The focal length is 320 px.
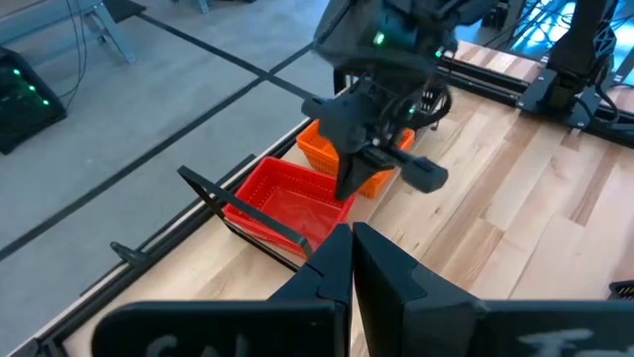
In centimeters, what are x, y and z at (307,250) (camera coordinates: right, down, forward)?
(-1.4, 7.3, 34.2)

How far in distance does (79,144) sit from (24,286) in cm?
98.6

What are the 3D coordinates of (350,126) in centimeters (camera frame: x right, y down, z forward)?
(2.7, -4.9, 28.6)

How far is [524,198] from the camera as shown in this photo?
53.7 cm

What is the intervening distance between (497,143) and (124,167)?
2020mm

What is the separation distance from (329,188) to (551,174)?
40.4 centimetres

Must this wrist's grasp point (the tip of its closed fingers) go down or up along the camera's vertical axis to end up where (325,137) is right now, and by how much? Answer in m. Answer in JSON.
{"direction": "up", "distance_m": 0.062}

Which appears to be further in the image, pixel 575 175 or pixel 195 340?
pixel 575 175

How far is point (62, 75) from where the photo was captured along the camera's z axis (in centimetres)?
267.8

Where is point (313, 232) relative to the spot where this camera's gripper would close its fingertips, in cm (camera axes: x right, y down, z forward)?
(-2.0, 5.7, 36.9)

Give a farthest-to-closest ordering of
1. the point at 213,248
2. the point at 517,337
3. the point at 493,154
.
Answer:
the point at 493,154 → the point at 213,248 → the point at 517,337

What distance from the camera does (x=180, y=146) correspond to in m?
2.00

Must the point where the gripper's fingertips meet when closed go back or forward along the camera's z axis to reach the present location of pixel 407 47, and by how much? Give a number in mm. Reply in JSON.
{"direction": "forward", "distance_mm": 166}

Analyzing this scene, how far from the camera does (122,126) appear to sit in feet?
7.19

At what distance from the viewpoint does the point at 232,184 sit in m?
0.60

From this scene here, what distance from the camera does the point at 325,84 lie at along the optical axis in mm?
2284

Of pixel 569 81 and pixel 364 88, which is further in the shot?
pixel 569 81

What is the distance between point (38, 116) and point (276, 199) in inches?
100.82

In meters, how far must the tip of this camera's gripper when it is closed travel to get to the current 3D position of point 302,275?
0.04

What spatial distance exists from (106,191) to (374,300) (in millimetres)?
2143

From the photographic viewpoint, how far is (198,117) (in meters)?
2.17

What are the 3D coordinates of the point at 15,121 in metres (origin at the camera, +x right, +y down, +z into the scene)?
(-2.030, -0.400, 2.114)

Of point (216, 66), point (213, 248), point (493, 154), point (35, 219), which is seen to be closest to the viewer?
point (213, 248)

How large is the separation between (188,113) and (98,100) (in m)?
0.83

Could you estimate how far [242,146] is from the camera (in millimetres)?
1937

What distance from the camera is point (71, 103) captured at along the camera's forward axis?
2430 millimetres
